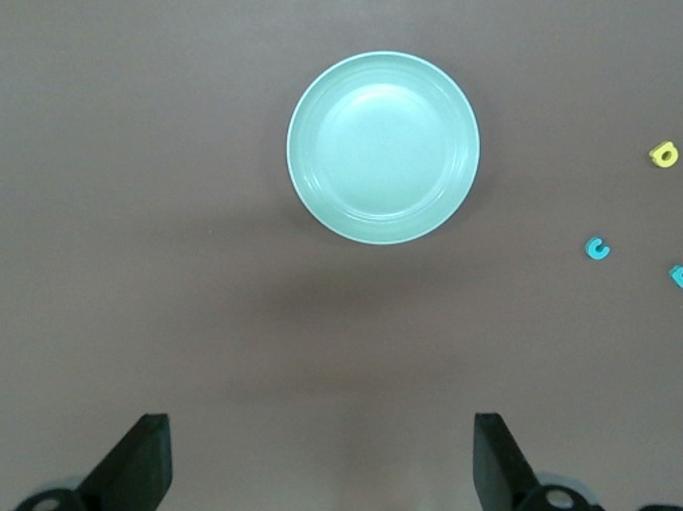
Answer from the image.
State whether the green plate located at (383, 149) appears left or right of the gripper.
right

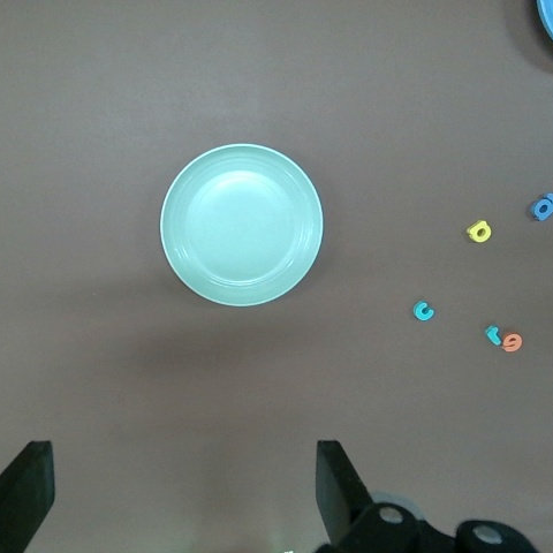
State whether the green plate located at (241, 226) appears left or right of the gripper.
right

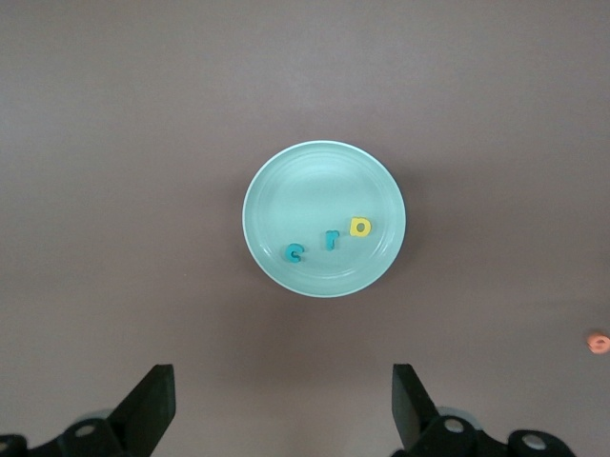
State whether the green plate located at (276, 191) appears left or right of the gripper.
left

